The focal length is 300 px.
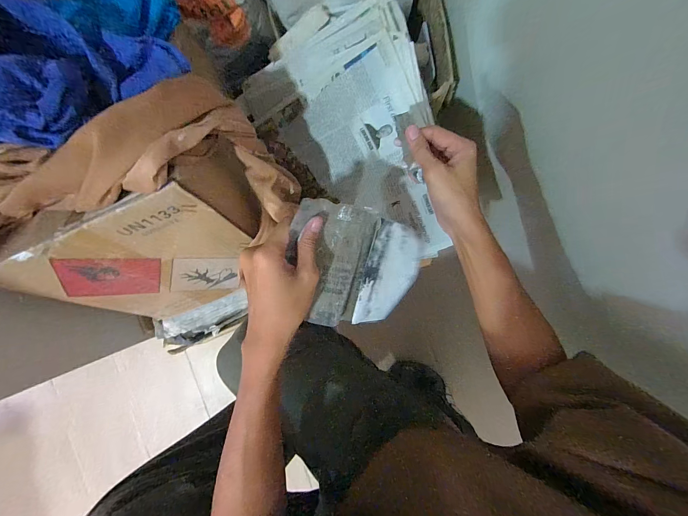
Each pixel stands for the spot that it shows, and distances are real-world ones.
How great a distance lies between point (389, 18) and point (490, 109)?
21.1 cm

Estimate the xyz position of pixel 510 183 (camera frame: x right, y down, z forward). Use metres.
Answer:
(0.271, -0.121, 0.482)

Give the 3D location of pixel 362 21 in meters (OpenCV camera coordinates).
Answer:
(0.022, -0.287, 0.360)

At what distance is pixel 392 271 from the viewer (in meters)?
0.400

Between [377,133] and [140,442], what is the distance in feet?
3.241

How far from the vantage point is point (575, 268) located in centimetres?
38.9

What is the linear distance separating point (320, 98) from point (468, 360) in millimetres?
613

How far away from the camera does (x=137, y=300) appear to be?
0.432m

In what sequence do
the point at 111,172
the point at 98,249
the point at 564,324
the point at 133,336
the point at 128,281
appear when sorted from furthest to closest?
1. the point at 133,336
2. the point at 564,324
3. the point at 128,281
4. the point at 98,249
5. the point at 111,172

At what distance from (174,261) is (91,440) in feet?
2.703

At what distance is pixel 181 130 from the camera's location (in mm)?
258

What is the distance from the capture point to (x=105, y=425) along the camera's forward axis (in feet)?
2.674

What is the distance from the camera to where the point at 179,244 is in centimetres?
35.4

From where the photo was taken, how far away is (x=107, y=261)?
1.127 ft

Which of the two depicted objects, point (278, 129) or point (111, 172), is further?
point (278, 129)

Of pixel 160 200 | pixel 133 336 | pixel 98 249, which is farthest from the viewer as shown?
pixel 133 336

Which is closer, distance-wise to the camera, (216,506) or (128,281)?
(216,506)

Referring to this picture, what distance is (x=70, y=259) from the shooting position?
320 millimetres

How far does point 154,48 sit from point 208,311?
431 millimetres

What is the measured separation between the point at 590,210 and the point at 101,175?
1.609 ft

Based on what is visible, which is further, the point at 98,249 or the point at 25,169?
the point at 98,249

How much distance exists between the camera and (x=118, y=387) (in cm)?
80.7

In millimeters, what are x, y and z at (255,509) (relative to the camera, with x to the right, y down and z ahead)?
(-84, 241, 284)
